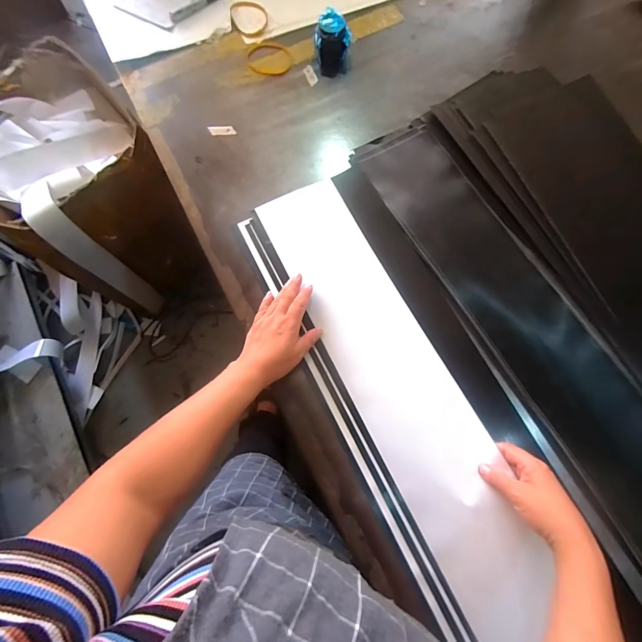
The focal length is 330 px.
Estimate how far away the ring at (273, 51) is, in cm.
64.1
